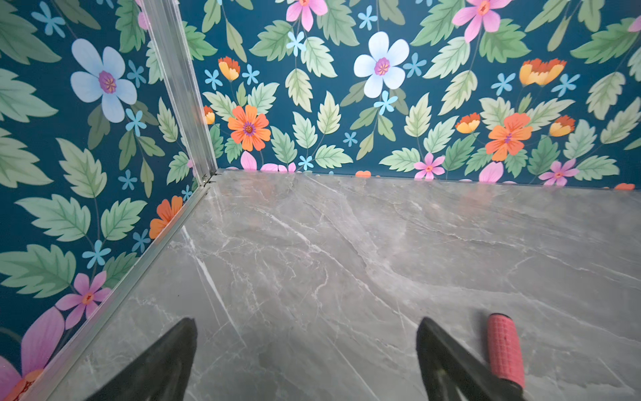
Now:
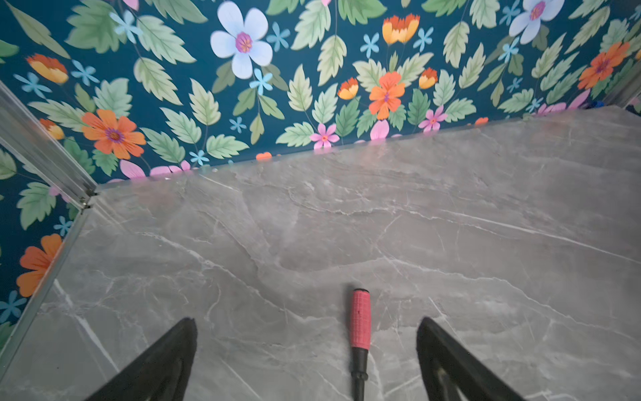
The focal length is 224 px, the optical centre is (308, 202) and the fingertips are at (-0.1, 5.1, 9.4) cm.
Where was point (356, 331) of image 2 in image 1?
[503, 360]
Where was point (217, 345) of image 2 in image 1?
[326, 325]
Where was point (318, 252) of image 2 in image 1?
[434, 267]
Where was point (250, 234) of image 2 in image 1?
[356, 233]
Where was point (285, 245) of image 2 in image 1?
[394, 252]
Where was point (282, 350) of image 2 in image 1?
[401, 354]
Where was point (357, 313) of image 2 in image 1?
[503, 339]
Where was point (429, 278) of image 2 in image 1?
[593, 335]
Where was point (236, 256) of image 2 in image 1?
[342, 249]
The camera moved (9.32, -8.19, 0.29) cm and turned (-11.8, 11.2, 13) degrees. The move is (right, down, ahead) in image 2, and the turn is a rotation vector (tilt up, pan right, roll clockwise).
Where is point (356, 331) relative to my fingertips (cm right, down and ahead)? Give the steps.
Same point in image 1: (503, 360)
Lens distortion: small
With the camera's turn undone = (503, 360) rotated by (11.8, -11.2, -13) degrees = (443, 252)
Disparity in x = 443 - 356 = 87 px
Pixels from centre = 443 - 308 = 135 px
Depth = (focal length * move right - pixels from centre * move ahead) / disparity = (224 * 9.32 - 135 * 0.29) / 87 = (2087.68 - 39.15) / 87 = 2048.53 / 87 = 23.5 cm
Right of the camera: about 5.1 cm
Down from the camera: about 12.6 cm
From the fingertips = (right, down, depth) - fingertips = (5.1, 12.6, 23.5) - (-0.1, 5.1, 9.4) = (5.2, 7.5, 14.1) cm
Is that point where the fingertips would close? no
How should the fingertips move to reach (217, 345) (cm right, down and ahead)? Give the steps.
Same point in image 1: (326, 325)
Lens distortion: small
With the camera's turn undone = (326, 325) rotated by (11.8, -11.2, -13) degrees = (303, 268)
Disparity in x = 303 - 217 = 86 px
Pixels from centre = 303 - 308 = -5 px
Depth = (focal length * move right - pixels from centre * move ahead) / disparity = (224 * 9.32 - (-5) * 0.29) / 86 = (2087.68 - (-1.45)) / 86 = 2089.13 / 86 = 24.3 cm
Right of the camera: about -9.8 cm
Down from the camera: about 14.5 cm
From the fingertips = (right, down, depth) - fingertips = (-9.8, 14.5, 24.3) - (-0.1, 5.1, 9.4) = (-9.7, 9.4, 14.9) cm
Is that point where the fingertips would close? no
